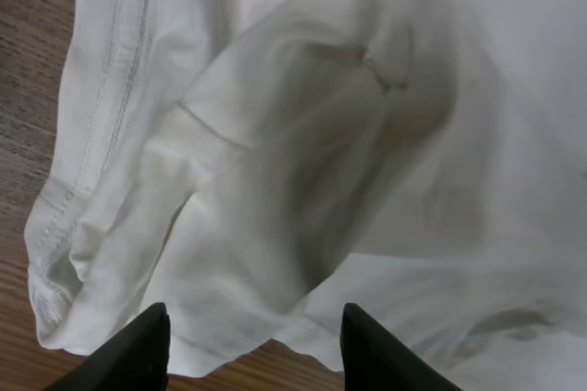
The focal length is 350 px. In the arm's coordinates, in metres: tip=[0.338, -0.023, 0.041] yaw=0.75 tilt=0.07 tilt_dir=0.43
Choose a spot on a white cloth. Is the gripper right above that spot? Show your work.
White cloth: at (319, 159)
Where the gripper would land: (248, 225)
Gap right in the picture ≈ 0.026 m
Gap up in the picture ≈ 0.026 m
Picture right, in the arm's axes = (cos(yaw), sin(yaw)) = (cos(0.75), sin(0.75)) = (0.732, 0.682)
Picture up, in the arm's axes = (-sin(yaw), cos(yaw)) = (-0.682, 0.732)
Move = gap right * picture right + gap up * picture up = 0.026 * (0.732, 0.682) + 0.026 * (-0.682, 0.732) = (0.001, 0.037) m
Target = tip + move = (0.338, -0.023) + (0.001, 0.037) = (0.339, 0.014) m
Distance to move = sqrt(0.001^2 + 0.037^2) = 0.037 m
Lined up (within 0.02 m)? 0.037 >= 0.02, so no
